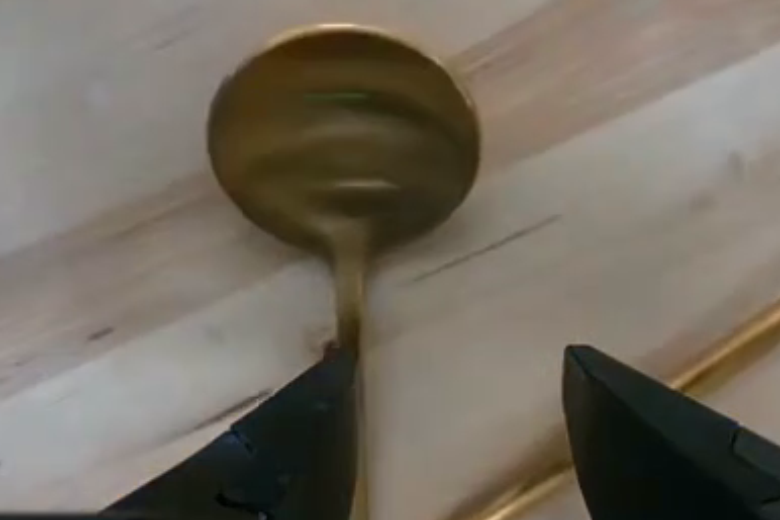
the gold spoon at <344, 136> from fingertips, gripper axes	left by 19 millimetres; up by 40 millimetres; back by 1 millimetre
